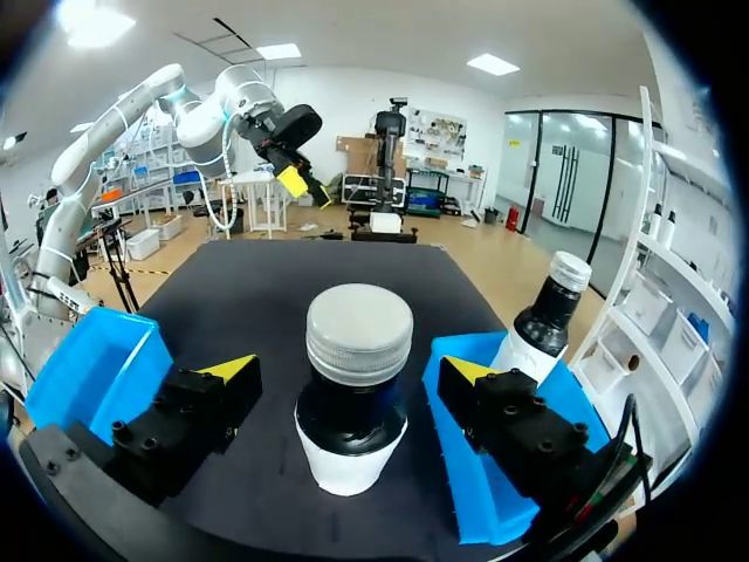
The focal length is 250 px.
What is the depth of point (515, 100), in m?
3.124
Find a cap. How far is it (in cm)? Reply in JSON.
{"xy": [359, 324], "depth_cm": 8.3}
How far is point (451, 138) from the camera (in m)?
3.824
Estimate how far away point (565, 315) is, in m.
0.151
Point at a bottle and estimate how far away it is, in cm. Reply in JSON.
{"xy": [534, 344], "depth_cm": 16.6}
